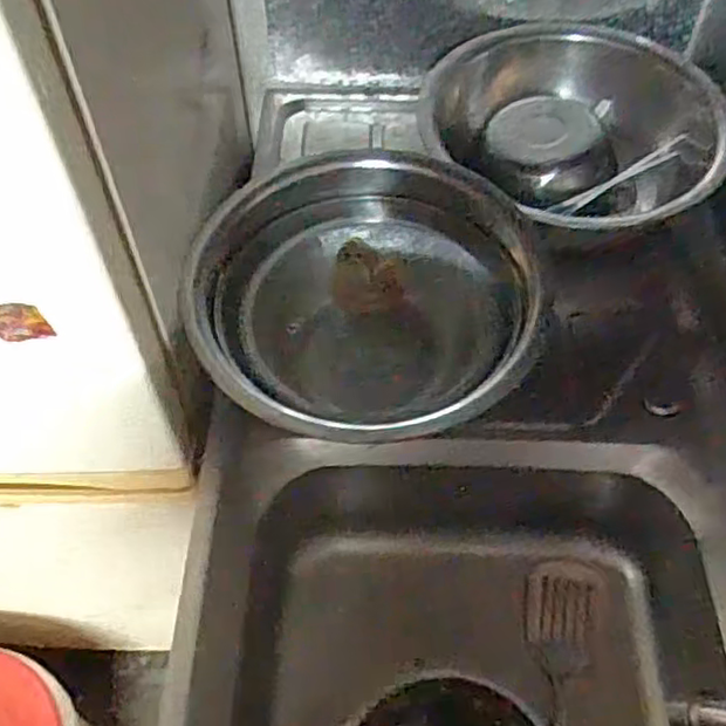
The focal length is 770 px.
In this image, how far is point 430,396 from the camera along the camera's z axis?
2.553 feet

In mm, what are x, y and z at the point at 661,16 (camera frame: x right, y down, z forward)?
(372, -432, 964)

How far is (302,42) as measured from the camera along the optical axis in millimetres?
1013

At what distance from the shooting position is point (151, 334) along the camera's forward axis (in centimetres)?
63.2

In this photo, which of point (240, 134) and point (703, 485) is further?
point (240, 134)

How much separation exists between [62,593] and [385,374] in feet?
2.76

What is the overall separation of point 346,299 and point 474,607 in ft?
1.18

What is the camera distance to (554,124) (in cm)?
87.7

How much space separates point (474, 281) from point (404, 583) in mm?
335

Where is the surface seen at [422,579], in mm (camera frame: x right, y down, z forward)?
(65, 236, 846)

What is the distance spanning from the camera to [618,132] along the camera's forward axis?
3.212 feet

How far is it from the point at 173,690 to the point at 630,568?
18.78 inches

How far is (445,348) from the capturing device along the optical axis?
788 millimetres

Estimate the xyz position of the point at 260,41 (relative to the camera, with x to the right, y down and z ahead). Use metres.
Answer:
(-0.133, -0.419, 1.007)

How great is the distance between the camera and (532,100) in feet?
2.95

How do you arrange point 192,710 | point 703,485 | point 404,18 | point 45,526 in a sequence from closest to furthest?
1. point 192,710
2. point 703,485
3. point 404,18
4. point 45,526

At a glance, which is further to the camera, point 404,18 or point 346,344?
point 404,18

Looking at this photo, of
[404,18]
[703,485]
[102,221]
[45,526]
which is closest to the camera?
[102,221]

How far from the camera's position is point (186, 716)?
0.59 metres

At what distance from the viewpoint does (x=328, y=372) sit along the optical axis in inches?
31.02

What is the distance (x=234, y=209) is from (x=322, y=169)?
0.340 feet

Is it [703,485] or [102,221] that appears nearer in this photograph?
[102,221]

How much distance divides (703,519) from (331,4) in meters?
0.73
